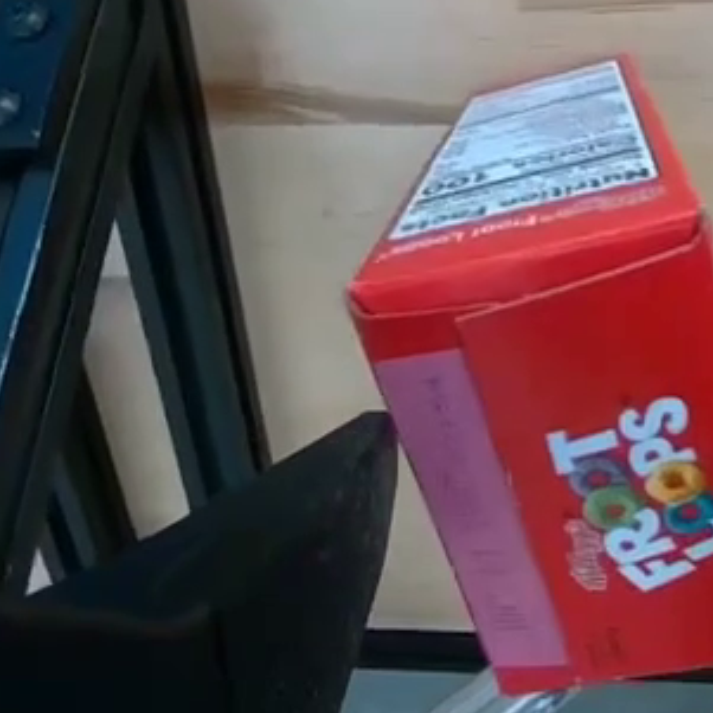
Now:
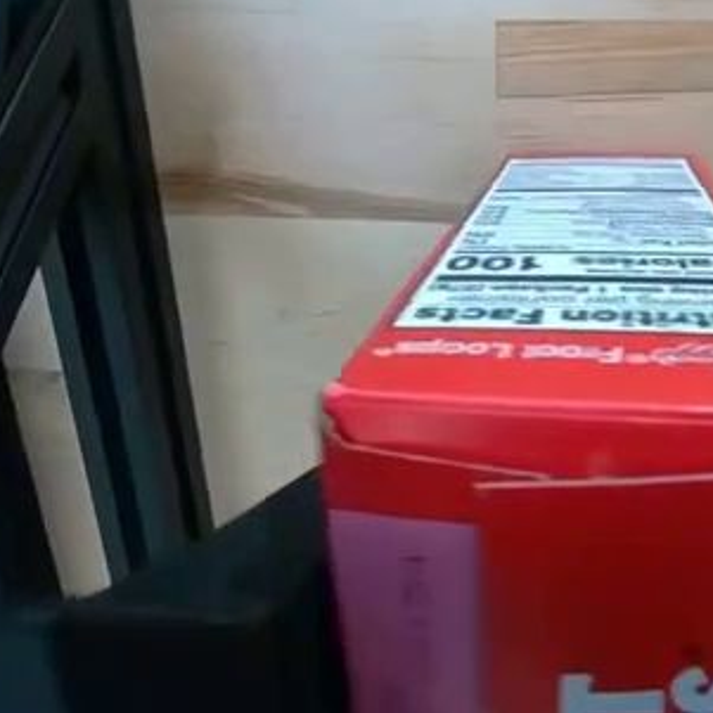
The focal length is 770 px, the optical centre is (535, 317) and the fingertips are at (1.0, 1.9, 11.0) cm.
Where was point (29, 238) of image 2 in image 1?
[118, 147]
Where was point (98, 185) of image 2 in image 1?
[159, 99]
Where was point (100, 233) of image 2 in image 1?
[161, 144]
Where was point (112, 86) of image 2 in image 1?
[164, 6]
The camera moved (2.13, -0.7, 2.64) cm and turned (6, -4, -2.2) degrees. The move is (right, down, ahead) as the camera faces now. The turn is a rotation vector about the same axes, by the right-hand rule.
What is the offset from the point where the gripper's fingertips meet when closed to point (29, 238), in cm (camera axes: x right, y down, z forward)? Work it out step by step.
Match in image 1: (118, 147)
Lens distortion: small
Corrected for the turn = (118, 147) rotated by (-6, 4, 2.2) degrees = (197, 220)
Parallax in x = 197 - 29 = 168 px
Pixels from centre = 197 - 535 = -338 px
Depth = (focal length × move right - pixels from centre × move ahead) / parallax = (770 × 2.13 - (-338) × 2.64) / 168 = (1640.1 - (-892.32)) / 168 = 2532.42 / 168 = 15.1 cm
Right of the camera = (x - centre x) × depth / focal length = (29 - 535) × 15.1 / 770 = -9.9 cm
Down from the camera = (y - centre y) × depth / focal length = (238 - 317) × 15.1 / 770 = -1.5 cm
From the fingertips = (right, down, depth) - fingertips = (-9.9, -1.5, 15.1) - (1.0, 1.9, 11.0) = (-10.9, -3.4, 4.1) cm
Between the fingers? no
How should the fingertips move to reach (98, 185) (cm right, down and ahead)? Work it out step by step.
Match in image 1: (159, 99)
Lens distortion: small
Corrected for the turn = (159, 99) rotated by (-6, 4, 2.2) degrees = (238, 177)
Parallax in x = 238 - 98 = 140 px
Pixels from centre = 238 - 535 = -297 px
Depth = (focal length × move right - pixels from centre × move ahead) / parallax = (770 × 2.13 - (-297) × 2.64) / 140 = (1640.1 - (-784.08)) / 140 = 2424.18 / 140 = 17.3 cm
Right of the camera = (x - centre x) × depth / focal length = (98 - 535) × 17.3 / 770 = -9.8 cm
Down from the camera = (y - centre y) × depth / focal length = (185 - 317) × 17.3 / 770 = -3.0 cm
From the fingertips = (right, down, depth) - fingertips = (-9.8, -3.0, 17.3) - (1.0, 1.9, 11.0) = (-10.8, -4.9, 6.3) cm
Between the fingers? no
